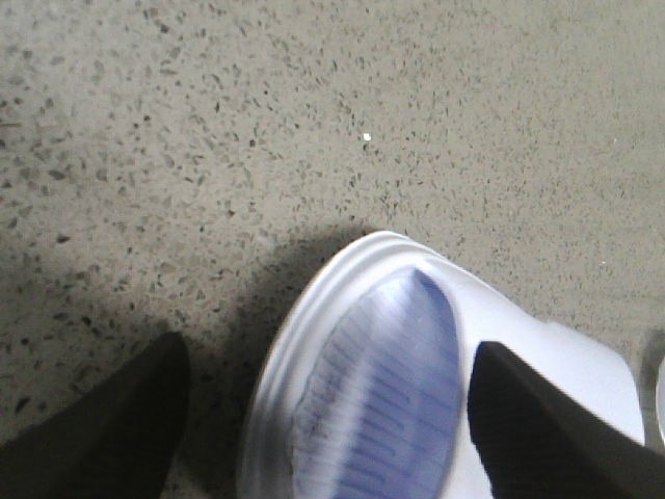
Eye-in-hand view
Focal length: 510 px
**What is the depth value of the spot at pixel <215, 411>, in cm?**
About 13.3 centimetres.

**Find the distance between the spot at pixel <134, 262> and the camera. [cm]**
12.2 centimetres.

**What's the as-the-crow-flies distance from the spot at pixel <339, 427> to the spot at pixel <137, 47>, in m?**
It comes to 0.108 metres.

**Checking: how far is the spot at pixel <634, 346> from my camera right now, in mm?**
It's roughly 324 millimetres from the lens.

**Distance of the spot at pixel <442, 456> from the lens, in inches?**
It's 5.1 inches away.

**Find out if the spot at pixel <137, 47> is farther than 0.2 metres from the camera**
No

